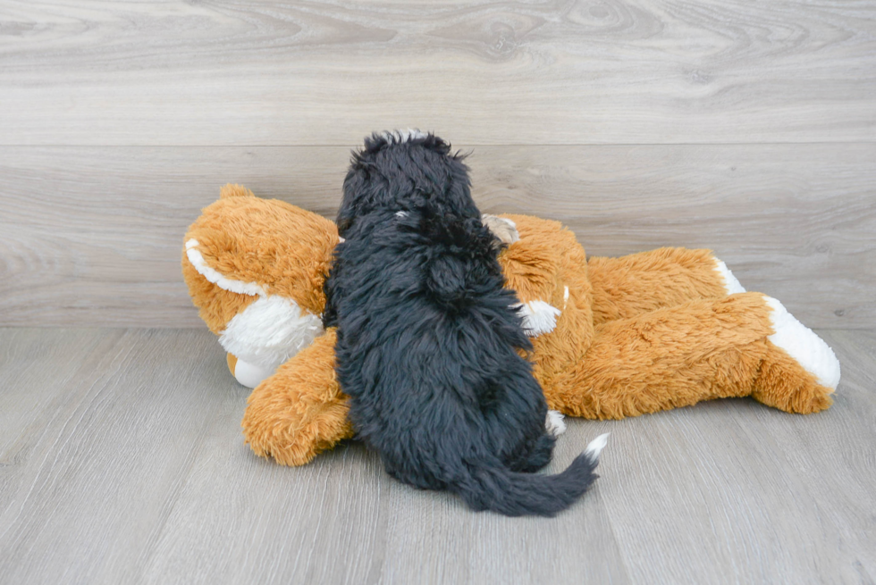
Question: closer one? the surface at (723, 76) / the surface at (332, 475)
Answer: the surface at (332, 475)

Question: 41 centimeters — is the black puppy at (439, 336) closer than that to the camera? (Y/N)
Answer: N

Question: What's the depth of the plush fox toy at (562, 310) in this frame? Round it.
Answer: 84 centimeters

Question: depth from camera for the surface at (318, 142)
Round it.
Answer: 97 centimeters

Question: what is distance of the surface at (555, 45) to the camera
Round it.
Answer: 93 centimeters

